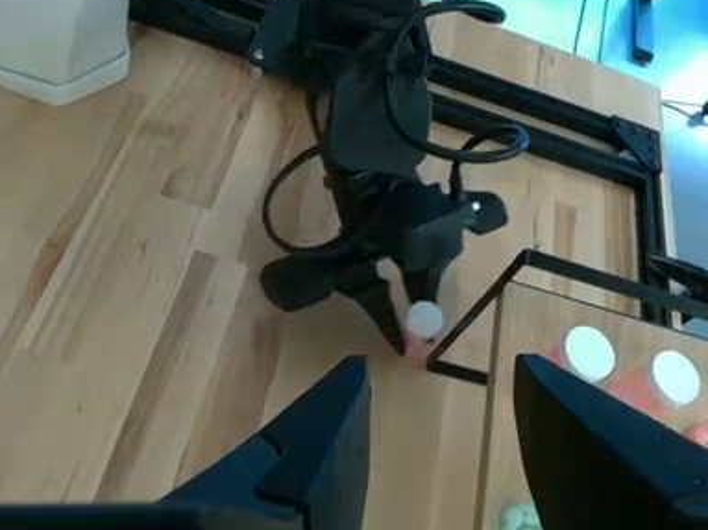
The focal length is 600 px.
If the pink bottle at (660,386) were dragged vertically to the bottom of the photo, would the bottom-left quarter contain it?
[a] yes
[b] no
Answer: [b] no
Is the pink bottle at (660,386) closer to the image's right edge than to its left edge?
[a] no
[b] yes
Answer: [b] yes
